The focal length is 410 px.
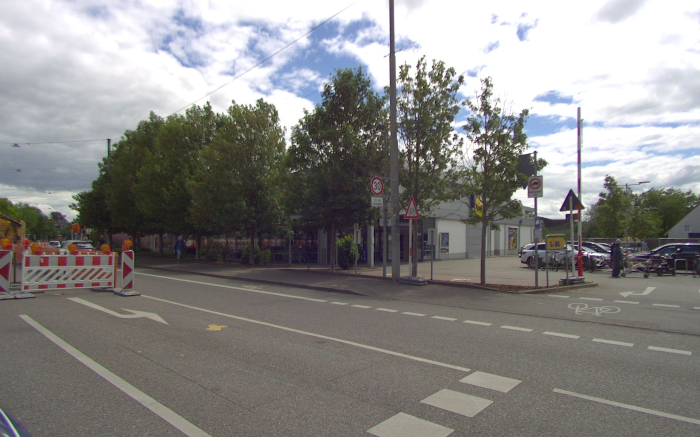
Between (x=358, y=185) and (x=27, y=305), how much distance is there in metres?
10.4

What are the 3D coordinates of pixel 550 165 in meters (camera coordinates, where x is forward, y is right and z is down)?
(13.54, 6.52, -1.66)

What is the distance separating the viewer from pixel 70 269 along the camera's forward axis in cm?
1078

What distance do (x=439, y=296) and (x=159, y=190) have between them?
20438 millimetres

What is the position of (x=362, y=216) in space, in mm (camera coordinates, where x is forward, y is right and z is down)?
(16343, 468, -62)

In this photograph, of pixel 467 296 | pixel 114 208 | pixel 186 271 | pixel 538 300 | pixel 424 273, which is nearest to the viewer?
pixel 538 300

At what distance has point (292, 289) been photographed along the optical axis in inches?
526

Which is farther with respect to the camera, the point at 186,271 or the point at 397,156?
the point at 186,271

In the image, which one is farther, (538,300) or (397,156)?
(397,156)

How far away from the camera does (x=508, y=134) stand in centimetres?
1283

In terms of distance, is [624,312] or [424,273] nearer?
[624,312]

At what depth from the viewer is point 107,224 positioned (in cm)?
3405

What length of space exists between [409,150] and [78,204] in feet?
101

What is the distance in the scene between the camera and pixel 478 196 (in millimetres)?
13380

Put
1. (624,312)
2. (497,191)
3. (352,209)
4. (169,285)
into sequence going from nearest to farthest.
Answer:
(624,312)
(497,191)
(169,285)
(352,209)

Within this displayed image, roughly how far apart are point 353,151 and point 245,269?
9.73 m

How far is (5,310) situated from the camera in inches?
336

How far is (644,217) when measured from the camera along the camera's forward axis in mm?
36853

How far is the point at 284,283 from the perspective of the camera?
47.7 ft

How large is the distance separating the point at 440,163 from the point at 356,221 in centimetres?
383

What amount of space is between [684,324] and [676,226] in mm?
82749

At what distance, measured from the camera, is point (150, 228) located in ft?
86.5

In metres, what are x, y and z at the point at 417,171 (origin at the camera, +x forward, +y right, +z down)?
(15.56, 2.54, -1.70)
